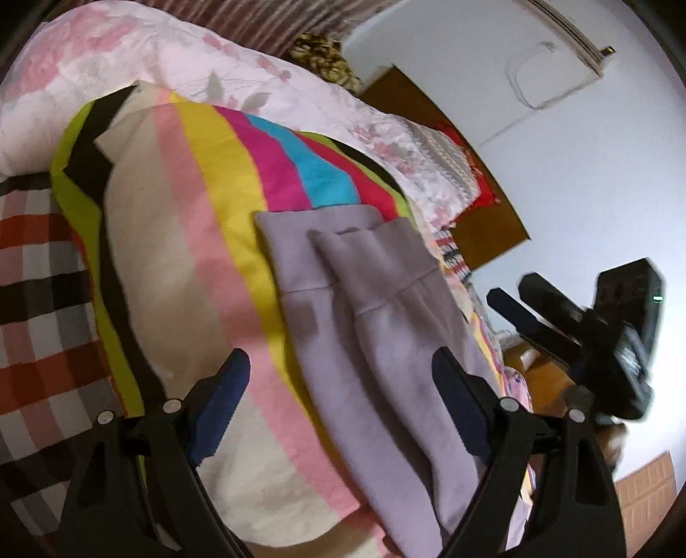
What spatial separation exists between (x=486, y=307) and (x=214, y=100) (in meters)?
1.742

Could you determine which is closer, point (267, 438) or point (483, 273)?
point (267, 438)

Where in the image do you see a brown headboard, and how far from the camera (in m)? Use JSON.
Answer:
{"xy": [493, 227], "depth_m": 1.388}

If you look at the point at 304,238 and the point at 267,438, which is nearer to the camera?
the point at 267,438

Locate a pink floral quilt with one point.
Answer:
[180,56]

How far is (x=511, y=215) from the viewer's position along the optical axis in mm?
1310

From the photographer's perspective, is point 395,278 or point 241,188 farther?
point 395,278

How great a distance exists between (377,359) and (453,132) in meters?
1.585

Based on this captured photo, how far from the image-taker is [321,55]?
1.157 meters

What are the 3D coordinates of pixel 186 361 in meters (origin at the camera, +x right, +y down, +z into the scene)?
(-0.076, 0.038, 0.112)

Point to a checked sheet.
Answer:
(38, 309)

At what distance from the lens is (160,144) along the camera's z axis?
0.140 meters

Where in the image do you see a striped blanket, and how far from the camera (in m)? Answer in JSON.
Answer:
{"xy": [201, 266], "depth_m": 0.131}

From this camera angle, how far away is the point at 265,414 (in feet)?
0.401

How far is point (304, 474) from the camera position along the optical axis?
0.116 m

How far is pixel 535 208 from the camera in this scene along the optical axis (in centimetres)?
123.2

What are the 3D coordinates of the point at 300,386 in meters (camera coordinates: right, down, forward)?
(-0.022, 0.057, 0.140)

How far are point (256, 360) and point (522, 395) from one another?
1534 millimetres

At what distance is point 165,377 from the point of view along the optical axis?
106mm

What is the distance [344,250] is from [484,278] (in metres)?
1.617

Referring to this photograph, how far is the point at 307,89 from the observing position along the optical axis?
2.343ft
